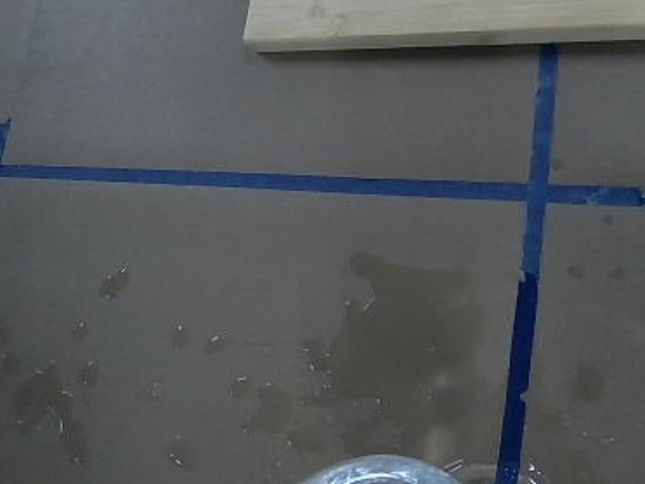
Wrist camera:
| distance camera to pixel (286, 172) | 48.4 centimetres |
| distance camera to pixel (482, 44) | 44.2 centimetres |
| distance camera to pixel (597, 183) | 40.6 centimetres |
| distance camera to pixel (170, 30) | 55.0 centimetres |
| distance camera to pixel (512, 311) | 41.0 centimetres |
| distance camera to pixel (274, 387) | 45.7 centimetres |
